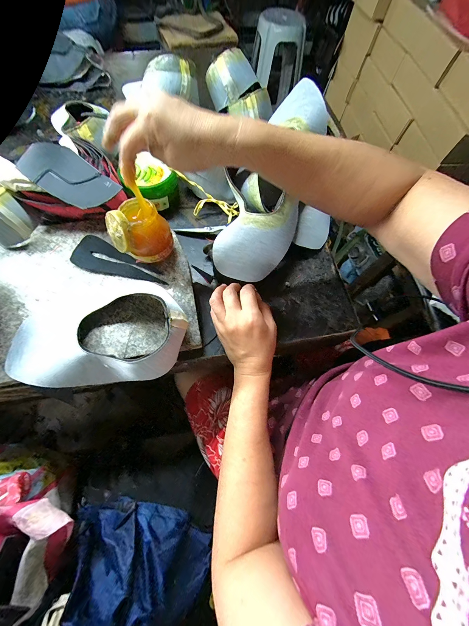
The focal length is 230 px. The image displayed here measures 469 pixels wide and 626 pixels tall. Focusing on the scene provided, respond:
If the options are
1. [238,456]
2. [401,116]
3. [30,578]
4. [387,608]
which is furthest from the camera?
[401,116]

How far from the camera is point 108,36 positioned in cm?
125.6

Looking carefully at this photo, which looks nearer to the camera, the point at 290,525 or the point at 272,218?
the point at 290,525

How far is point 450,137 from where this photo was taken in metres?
0.64

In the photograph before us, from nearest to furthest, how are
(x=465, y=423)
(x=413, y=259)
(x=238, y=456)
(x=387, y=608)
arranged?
(x=387, y=608), (x=465, y=423), (x=413, y=259), (x=238, y=456)

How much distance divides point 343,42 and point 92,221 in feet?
4.56

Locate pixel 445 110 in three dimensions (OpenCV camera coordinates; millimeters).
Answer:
(577, -553, 626)

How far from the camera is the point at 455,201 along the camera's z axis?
0.23m

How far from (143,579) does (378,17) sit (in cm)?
163.0

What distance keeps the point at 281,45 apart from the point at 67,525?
7.979 ft

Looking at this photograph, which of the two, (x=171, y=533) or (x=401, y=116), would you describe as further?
(x=401, y=116)

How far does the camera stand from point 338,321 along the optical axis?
0.37 metres

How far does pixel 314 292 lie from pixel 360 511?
290 mm

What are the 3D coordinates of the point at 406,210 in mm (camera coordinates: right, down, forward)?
(181, -108, 242)

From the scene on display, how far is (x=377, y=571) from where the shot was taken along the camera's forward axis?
5.55 inches

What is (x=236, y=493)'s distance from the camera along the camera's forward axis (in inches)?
10.31

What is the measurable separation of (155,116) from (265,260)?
8.62 inches

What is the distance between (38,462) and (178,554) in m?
0.29

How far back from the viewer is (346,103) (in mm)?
999

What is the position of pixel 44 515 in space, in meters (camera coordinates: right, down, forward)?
(-0.261, 0.277, 0.314)

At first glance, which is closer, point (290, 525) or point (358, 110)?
point (290, 525)

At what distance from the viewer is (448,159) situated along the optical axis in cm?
59.4

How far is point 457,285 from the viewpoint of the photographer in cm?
20.5
